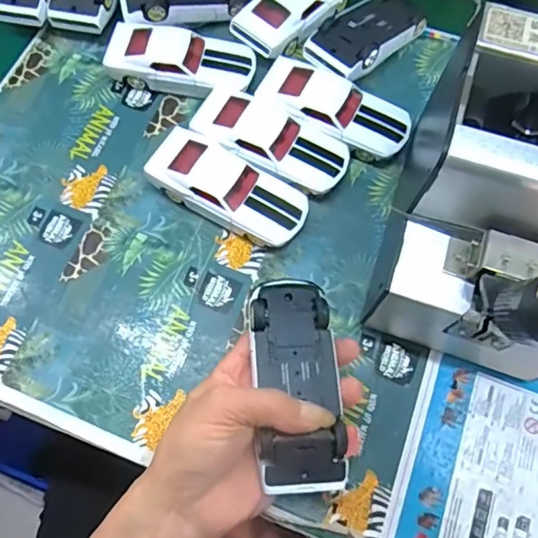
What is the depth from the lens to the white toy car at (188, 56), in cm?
45.3
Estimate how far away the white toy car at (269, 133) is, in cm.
42.6
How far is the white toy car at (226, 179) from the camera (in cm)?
41.0
